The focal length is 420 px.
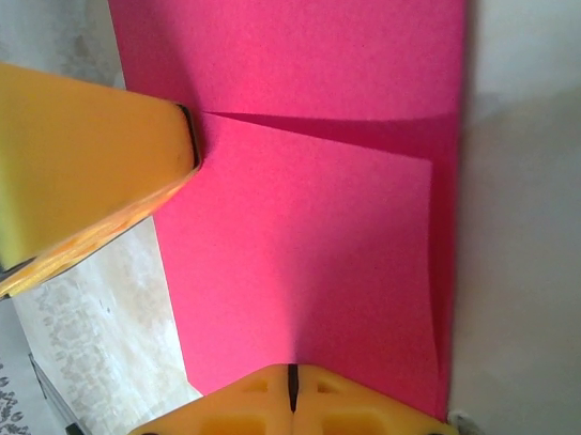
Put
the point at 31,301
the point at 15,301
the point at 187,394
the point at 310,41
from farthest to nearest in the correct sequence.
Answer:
1. the point at 15,301
2. the point at 31,301
3. the point at 187,394
4. the point at 310,41

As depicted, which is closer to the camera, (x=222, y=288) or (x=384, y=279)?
(x=384, y=279)

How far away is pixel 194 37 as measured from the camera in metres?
0.09

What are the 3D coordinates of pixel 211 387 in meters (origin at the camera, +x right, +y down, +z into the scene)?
(-0.025, 0.054, 0.131)

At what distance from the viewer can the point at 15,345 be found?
591mm

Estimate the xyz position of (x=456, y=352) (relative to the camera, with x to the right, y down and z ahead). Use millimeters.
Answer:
(25, 20, 62)

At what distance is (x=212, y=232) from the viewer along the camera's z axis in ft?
0.33

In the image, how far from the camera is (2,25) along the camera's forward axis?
0.19m

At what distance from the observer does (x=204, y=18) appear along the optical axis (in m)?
0.08

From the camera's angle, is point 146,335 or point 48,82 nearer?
point 48,82

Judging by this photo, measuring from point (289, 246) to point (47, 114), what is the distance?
47 mm

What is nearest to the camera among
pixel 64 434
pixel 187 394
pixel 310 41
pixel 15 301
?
pixel 310 41

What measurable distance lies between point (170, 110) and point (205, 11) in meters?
0.02

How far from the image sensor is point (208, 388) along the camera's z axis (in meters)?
0.13

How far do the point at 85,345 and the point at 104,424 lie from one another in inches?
3.28

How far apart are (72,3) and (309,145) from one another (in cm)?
10.3

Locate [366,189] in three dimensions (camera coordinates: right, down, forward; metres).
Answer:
(0.011, -0.004, 0.064)

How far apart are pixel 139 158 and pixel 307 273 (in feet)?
0.13

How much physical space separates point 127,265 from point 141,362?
5.4 cm

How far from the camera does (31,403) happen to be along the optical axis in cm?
61.2

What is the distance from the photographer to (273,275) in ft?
0.29

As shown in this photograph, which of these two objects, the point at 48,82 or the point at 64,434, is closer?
the point at 48,82

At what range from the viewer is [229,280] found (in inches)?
3.98
